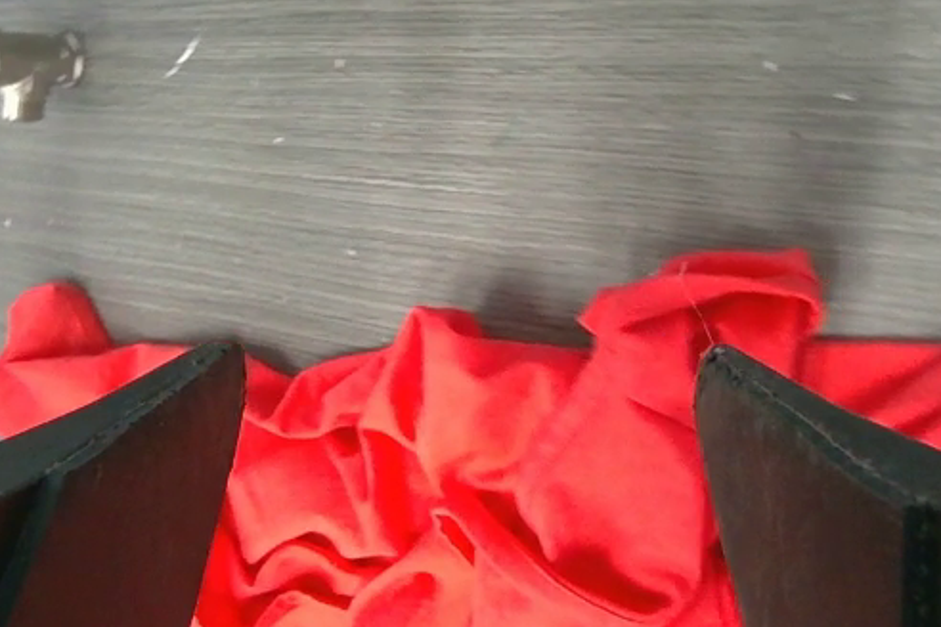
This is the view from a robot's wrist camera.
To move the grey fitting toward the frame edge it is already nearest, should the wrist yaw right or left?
right
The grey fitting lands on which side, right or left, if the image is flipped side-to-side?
right
